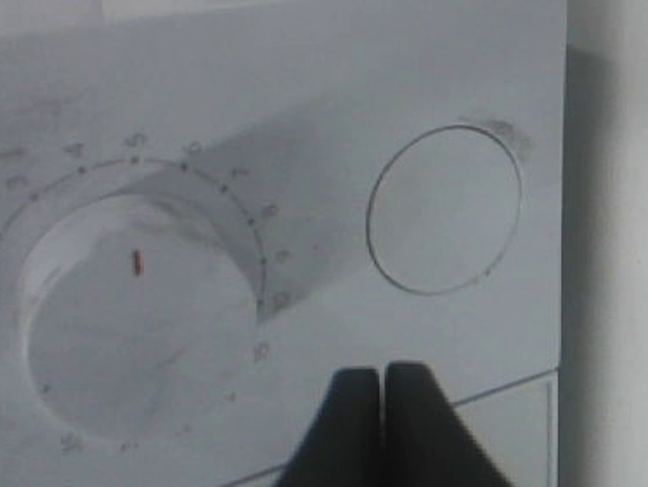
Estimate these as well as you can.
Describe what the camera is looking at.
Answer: The camera faces a pale panel with a large round dial on the left, ringed by small dots and worn numbers. To the right is a flat circular shape outlined by a thin dark line. Dark gripper fingers reach in from the bottom of the view, and a shadow falls across the panel from the dial.
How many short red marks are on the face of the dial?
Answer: There is one short red mark on the dial.
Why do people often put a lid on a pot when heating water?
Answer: A lid keeps the heat in, so the water boils faster.
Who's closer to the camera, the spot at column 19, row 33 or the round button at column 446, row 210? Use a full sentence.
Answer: The nearer to the camera, of the spot at column 19, row 33 and the round button at column 446, row 210, is the spot at column 19, row 33.
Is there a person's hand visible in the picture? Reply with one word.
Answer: No
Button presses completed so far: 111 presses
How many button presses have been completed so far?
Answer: So far, 111 presses have been completed.
